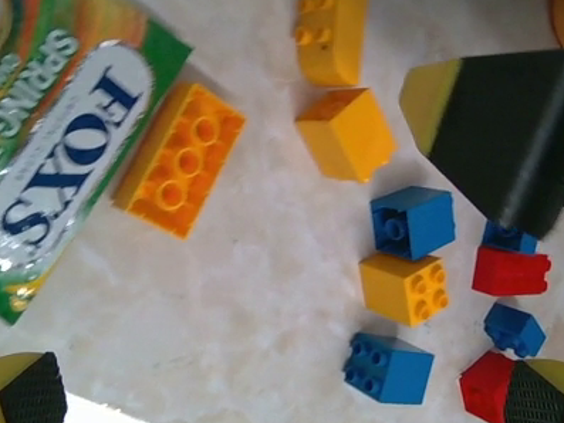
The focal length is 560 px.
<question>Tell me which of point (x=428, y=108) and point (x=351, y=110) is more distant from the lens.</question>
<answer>point (x=351, y=110)</answer>
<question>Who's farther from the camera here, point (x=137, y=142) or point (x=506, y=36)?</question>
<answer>point (x=506, y=36)</answer>
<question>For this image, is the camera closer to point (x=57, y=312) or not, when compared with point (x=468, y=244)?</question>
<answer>yes</answer>
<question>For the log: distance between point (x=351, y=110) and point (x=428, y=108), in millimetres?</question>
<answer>88</answer>
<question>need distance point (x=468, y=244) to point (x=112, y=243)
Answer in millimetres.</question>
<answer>257</answer>
